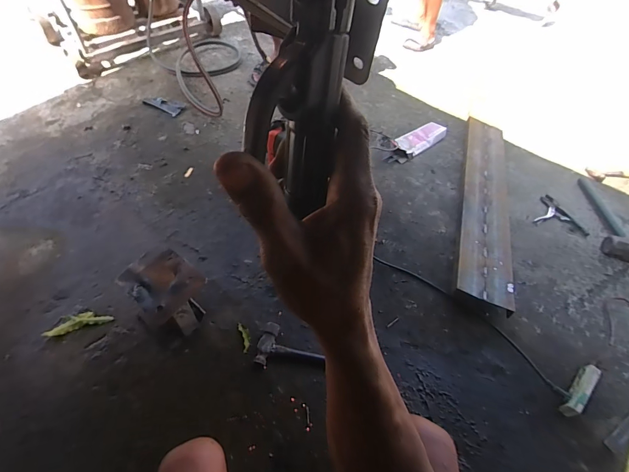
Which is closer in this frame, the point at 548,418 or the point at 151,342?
the point at 548,418

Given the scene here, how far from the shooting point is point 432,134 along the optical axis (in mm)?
1489

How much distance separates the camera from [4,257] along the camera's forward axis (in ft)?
3.441

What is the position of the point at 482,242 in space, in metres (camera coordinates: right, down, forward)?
(0.491, 0.017, 1.055)

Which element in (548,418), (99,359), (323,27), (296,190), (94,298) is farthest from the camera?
(94,298)

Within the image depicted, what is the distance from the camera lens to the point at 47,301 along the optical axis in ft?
3.172

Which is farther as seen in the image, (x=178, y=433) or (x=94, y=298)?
(x=94, y=298)

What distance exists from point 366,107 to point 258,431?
4.282ft

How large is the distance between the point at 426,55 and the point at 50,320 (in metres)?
2.305

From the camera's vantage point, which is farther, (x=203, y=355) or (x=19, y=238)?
(x=19, y=238)

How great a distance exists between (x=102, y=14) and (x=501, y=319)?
1.987 metres

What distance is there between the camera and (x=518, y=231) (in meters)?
1.137

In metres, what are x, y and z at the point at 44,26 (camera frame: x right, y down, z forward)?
(-1.261, -0.979, 1.684)

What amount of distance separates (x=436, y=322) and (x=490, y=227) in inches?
15.08

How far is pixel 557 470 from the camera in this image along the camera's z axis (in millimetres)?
708

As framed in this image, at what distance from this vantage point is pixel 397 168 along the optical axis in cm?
134.4

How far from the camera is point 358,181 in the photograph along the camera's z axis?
20.9cm

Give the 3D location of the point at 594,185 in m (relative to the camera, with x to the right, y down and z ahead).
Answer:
(1.075, -0.194, 1.386)

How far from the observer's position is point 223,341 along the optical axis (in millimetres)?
895

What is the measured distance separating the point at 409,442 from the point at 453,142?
4.855 feet

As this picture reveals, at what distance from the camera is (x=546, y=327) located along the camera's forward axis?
0.896 m

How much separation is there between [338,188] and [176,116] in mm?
1471

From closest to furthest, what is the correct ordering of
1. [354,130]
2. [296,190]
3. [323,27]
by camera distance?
[323,27] → [354,130] → [296,190]
